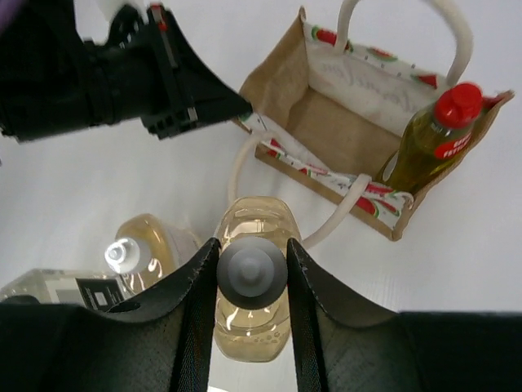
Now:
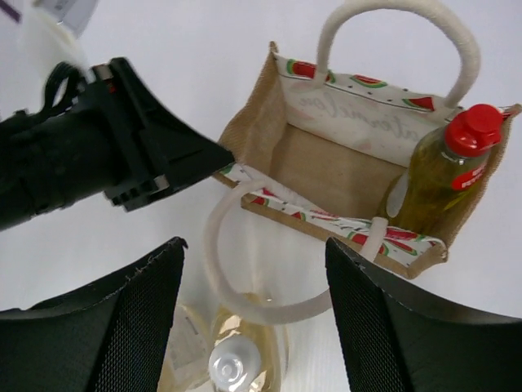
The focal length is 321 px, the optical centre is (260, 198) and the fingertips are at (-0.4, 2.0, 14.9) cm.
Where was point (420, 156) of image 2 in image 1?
[413, 125]
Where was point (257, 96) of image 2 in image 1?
[277, 55]
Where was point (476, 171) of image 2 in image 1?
[457, 143]
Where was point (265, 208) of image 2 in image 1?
[276, 161]
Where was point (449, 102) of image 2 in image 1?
[448, 81]
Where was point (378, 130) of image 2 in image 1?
[387, 102]
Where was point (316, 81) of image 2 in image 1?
[336, 48]
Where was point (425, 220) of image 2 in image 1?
[408, 183]
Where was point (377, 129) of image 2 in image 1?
[387, 101]
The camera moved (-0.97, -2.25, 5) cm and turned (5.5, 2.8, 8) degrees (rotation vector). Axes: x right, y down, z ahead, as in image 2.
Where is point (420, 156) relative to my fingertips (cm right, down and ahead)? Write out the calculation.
Same point in image 1: (413, 125)
Lens distortion: small
Without the rotation = (413, 125) rotated by (-5.5, -2.8, -8) degrees = (382, 139)
Disparity in x = 382 - 420 = -38 px
Pixels from centre = 382 - 260 = 122 px
Depth = (focal length × move right - pixels from centre × move ahead) / disparity = (321 × (-0.97) - 122 × 5) / (-38) = (-311.37 - 610) / (-38) = -921.37 / (-38) = 24.2 cm
Right of the camera = (x - centre x) × depth / focal length = (420 - 260) × 24.2 / 321 = 12.1 cm
Down from the camera = (y - centre y) × depth / focal length = (156 - 198) × 24.2 / 321 = -3.2 cm
From the fingertips = (right, down, depth) - fingertips = (12.1, -3.2, 24.2) - (-0.4, 2.0, 14.9) = (12.5, -5.2, 9.3) cm
If I closed now, would that point be between the fingertips? no
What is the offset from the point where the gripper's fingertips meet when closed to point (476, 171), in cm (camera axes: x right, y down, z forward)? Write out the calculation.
Same point in image 1: (457, 143)
Lens distortion: small
Without the rotation = (457, 143) rotated by (-5.5, -2.8, -8) degrees = (426, 151)
Disparity in x = 426 - 476 = -50 px
Pixels from centre = 426 - 260 = 166 px
Depth = (focal length × move right - pixels from centre × move ahead) / disparity = (321 × (-0.97) - 166 × 5) / (-50) = (-311.37 - 830) / (-50) = -1141.37 / (-50) = 22.8 cm
Right of the camera ≈ 15.6 cm
Down from the camera ≈ -2.0 cm
From the fingertips = (right, down, depth) - fingertips = (15.6, -2.0, 22.8) - (-0.4, 2.0, 14.9) = (16.0, -4.0, 7.9) cm
If I closed now, would that point be between the fingertips? no
